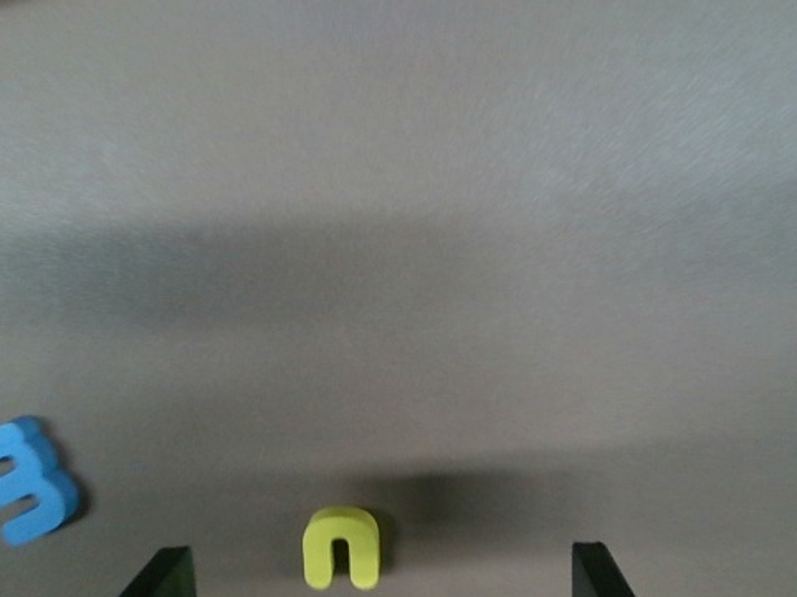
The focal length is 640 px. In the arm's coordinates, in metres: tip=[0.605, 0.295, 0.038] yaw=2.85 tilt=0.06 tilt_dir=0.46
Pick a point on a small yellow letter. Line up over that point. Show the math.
Small yellow letter: at (351, 525)
Spot straight below the gripper: (397, 487)
Error right in the image ≈ -0.014 m
Error up in the image ≈ -0.009 m
Image right, in the arm's axes = (cos(yaw), sin(yaw)) = (cos(2.85), sin(2.85)) = (-0.958, 0.287)
Image up, in the arm's axes = (-sin(yaw), cos(yaw)) = (-0.287, -0.958)
Move = error right * image right + error up * image up = -0.014 * (-0.958, 0.287) + (-0.009) * (-0.287, -0.958) = (0.016, 0.005) m
Target = tip + move = (0.605, 0.295) + (0.016, 0.005) = (0.621, 0.300) m
Length of the move = sqrt(0.016^2 + 0.005^2) = 0.017 m
Lined up to begin with (within 0.02 m)? 0.017 < 0.02, so yes
